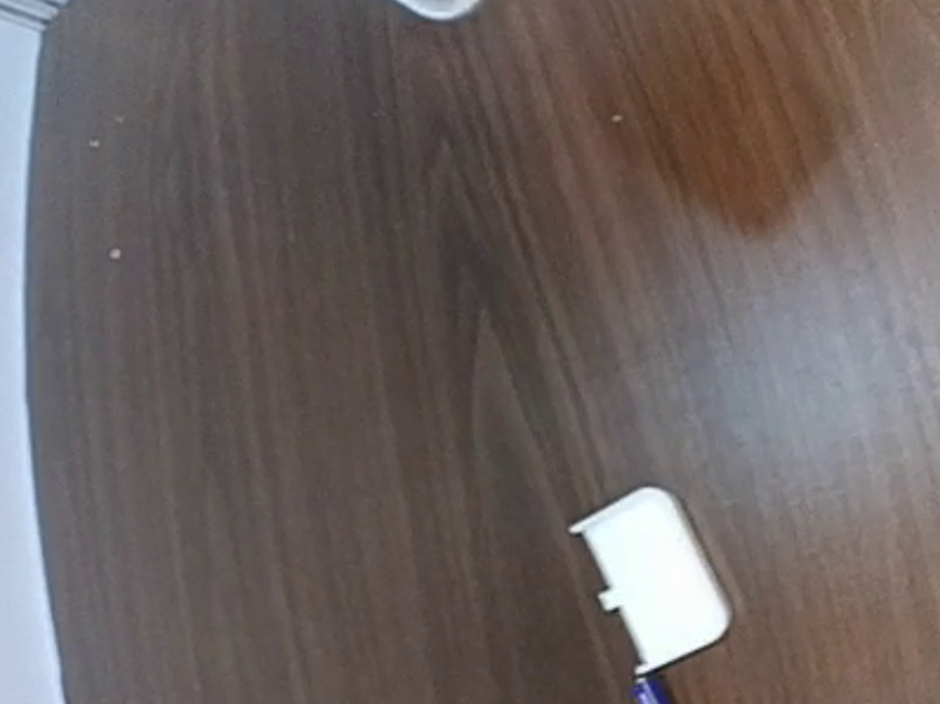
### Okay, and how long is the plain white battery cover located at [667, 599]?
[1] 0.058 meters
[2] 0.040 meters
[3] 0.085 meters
[1] 0.058 meters

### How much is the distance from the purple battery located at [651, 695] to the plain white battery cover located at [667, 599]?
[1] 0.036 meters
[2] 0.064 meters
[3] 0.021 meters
[1] 0.036 meters

